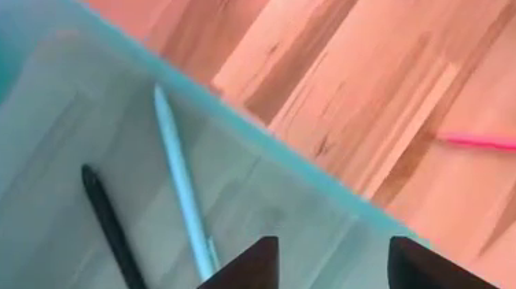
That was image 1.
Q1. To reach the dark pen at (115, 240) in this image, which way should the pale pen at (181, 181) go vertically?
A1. Down.

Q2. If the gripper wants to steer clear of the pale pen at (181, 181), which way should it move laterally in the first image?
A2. Right.

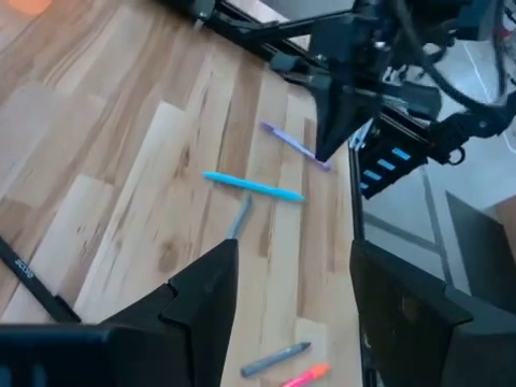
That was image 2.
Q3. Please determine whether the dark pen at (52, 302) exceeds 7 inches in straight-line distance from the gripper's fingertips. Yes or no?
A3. Yes.

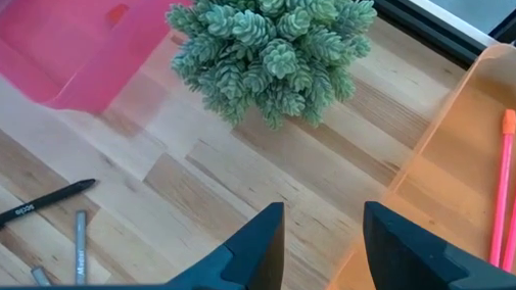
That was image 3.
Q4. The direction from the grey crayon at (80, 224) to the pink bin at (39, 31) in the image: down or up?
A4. Up.

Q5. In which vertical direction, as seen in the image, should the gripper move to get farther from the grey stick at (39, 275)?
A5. Up.

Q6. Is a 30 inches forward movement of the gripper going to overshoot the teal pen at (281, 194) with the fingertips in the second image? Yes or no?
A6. Yes.

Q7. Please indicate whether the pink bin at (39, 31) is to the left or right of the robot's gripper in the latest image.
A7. Left.

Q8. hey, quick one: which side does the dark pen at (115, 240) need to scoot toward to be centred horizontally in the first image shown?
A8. Right.

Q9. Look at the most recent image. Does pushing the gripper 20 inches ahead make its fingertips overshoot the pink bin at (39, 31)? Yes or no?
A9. Yes.

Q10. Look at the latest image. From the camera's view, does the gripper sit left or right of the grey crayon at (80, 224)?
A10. Right.

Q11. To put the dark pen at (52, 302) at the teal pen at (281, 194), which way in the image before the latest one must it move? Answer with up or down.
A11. Up.

